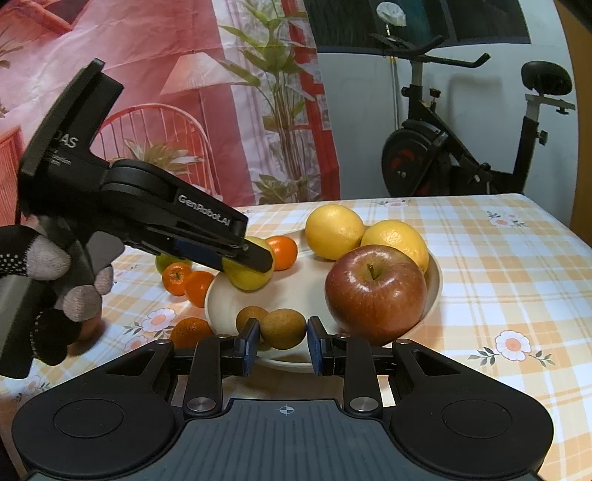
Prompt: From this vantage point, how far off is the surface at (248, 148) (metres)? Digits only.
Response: 0.836

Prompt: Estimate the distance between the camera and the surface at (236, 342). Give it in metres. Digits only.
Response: 0.100

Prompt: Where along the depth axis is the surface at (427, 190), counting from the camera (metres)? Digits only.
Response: 1.156

